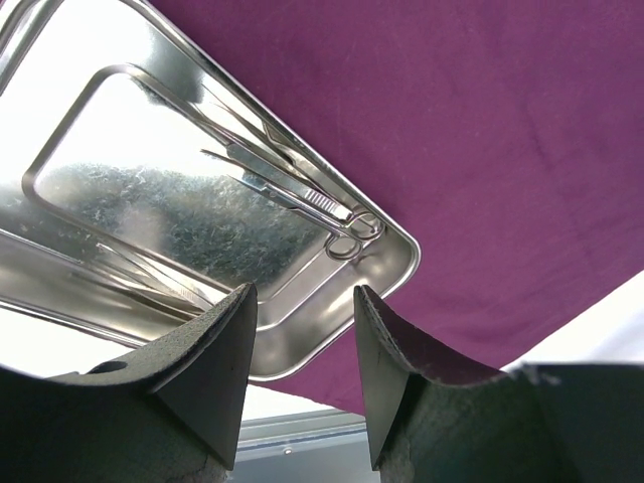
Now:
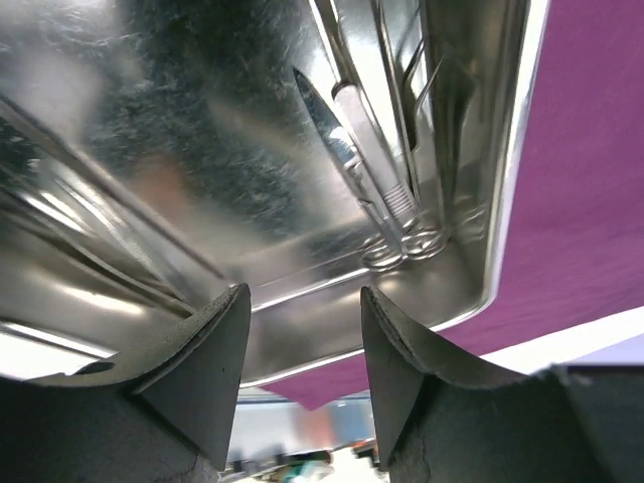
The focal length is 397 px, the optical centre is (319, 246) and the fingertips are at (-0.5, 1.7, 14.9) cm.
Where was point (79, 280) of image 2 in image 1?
[151, 317]
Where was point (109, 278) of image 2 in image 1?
[169, 314]
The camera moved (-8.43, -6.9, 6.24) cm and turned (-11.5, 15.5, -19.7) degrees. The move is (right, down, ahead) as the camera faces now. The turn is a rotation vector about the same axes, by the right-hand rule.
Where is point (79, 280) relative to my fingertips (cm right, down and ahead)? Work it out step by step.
Match in image 1: (151, 317)
Lens distortion: small
Without the rotation = (151, 317) rotated by (11.5, -15.5, 19.7) degrees = (3, 151)
Shift in y = 151 − 280 = -129 px
Pixels from centre = 151 − 246 = -95 px
Depth = (focal length × move down − pixels from centre × move ahead) / shift = (397 × (-6.9) − (-95) × 6.24) / (-129) = (-2739.3 − (-592.8)) / (-129) = -2146.5 / (-129) = 16.6 cm
Right of the camera = (x − centre x) × depth / focal length = (79 − 319) × 16.6 / 397 = -10.0 cm
Down from the camera = (y − centre y) × depth / focal length = (280 − 246) × 16.6 / 397 = 1.4 cm
From the fingertips = (right, down, depth) − fingertips = (-10.0, 1.4, 16.6) − (-0.5, 1.7, 14.9) = (-9.5, -0.3, 1.7) cm
Is that point where the fingertips would close? no
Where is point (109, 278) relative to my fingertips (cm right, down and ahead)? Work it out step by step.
Match in image 1: (169, 314)
Lens distortion: small
Without the rotation = (169, 314) rotated by (11.5, -15.5, 19.7) degrees = (28, 156)
Shift in y = 156 − 278 = -122 px
Pixels from centre = 156 − 246 = -90 px
Depth = (focal length × move down − pixels from centre × move ahead) / shift = (397 × (-6.9) − (-90) × 6.24) / (-122) = (-2739.3 − (-561.6)) / (-122) = -2177.7 / (-122) = 17.8 cm
Right of the camera = (x − centre x) × depth / focal length = (109 − 319) × 17.8 / 397 = -9.4 cm
Down from the camera = (y − centre y) × depth / focal length = (278 − 246) × 17.8 / 397 = 1.4 cm
From the fingertips = (right, down, depth) − fingertips = (-9.4, 1.4, 17.8) − (-0.5, 1.7, 14.9) = (-8.9, -0.3, 2.9) cm
Is that point where the fingertips would close? no
